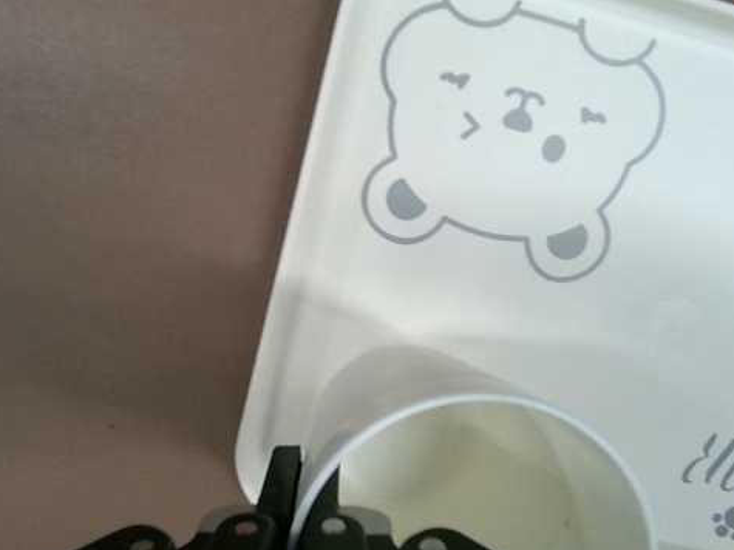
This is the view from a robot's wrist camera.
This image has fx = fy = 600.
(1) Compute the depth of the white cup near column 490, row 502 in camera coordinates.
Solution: ~188 mm.
